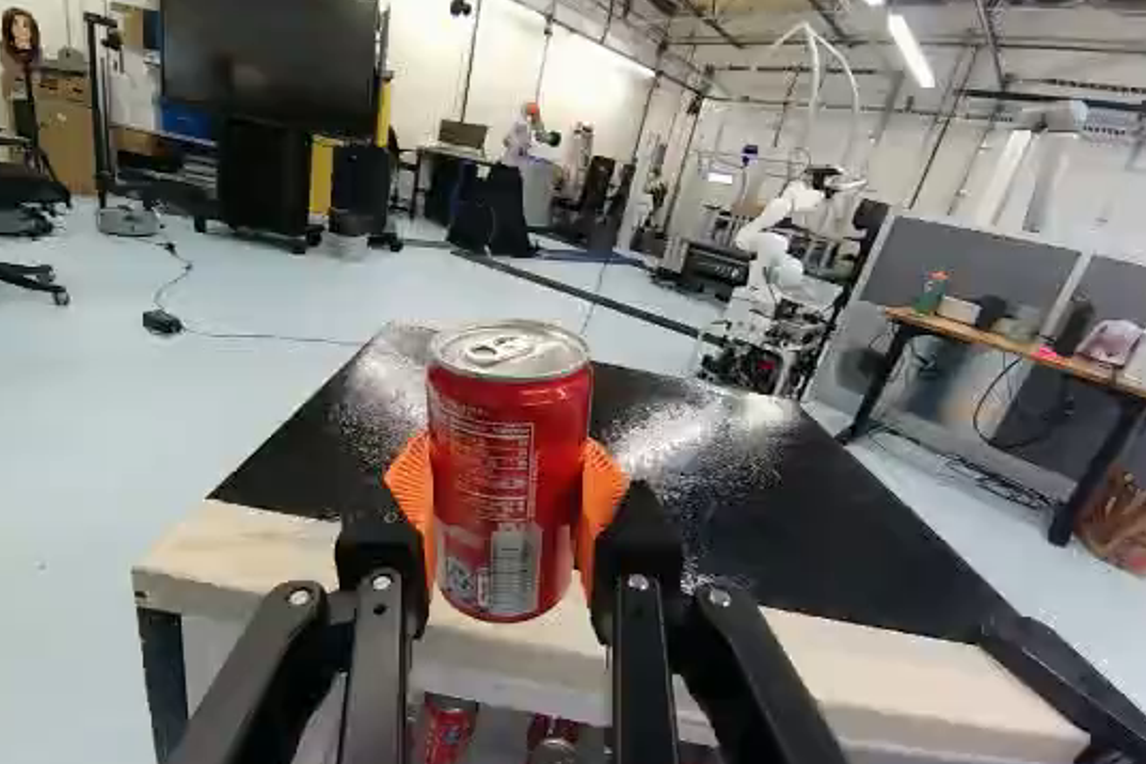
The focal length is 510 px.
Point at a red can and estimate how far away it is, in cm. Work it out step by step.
Position in the image: (523, 538)
Endpoints: (508, 323), (508, 622)
Span in the image = 622 − 323 = 299 px
Real span ≈ 11.2 cm
Distance = focal length × real span / span in the image = 510 × 11.2 / 299 = 19.1 cm
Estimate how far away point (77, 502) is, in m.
1.231
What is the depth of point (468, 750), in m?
0.528
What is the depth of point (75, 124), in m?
4.140
